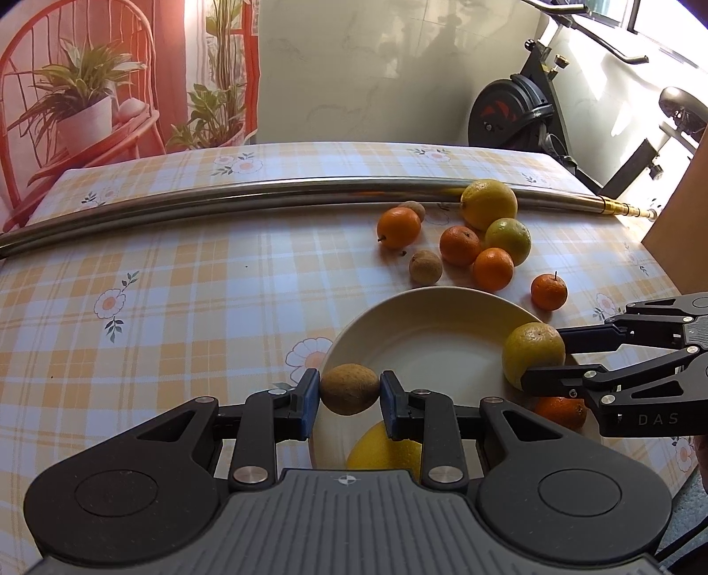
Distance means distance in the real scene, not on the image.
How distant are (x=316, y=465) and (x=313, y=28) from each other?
1.379 meters

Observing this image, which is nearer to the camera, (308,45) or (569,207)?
(569,207)

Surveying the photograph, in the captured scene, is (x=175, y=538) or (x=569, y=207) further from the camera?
(x=569, y=207)

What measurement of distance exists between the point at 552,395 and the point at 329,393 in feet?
0.433

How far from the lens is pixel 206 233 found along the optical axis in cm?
28.2

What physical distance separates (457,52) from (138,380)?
5.321 ft

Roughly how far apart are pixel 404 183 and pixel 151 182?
29.8 cm

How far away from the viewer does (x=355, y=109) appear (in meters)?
1.265

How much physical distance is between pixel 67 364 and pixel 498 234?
379 mm

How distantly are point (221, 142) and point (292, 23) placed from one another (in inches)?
22.73

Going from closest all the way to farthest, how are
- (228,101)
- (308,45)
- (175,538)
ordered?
(175,538) → (228,101) → (308,45)

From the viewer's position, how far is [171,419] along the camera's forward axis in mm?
79

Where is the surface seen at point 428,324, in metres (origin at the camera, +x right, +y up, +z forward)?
(0.057, -0.018, 0.230)

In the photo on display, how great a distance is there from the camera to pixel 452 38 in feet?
3.498

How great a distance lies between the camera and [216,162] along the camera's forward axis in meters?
0.372

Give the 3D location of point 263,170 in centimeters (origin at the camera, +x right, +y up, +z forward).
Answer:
(-9.9, 15.3, 36.4)

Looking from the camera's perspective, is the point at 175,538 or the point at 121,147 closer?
the point at 175,538

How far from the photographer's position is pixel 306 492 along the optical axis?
0.055 meters

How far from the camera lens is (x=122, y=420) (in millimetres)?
167

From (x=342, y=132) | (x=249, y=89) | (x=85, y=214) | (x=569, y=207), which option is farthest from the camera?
(x=342, y=132)

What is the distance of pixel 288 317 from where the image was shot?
0.773 feet

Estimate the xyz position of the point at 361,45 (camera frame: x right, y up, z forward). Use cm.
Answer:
(5.4, 102.0, 104.6)

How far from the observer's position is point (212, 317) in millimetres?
227
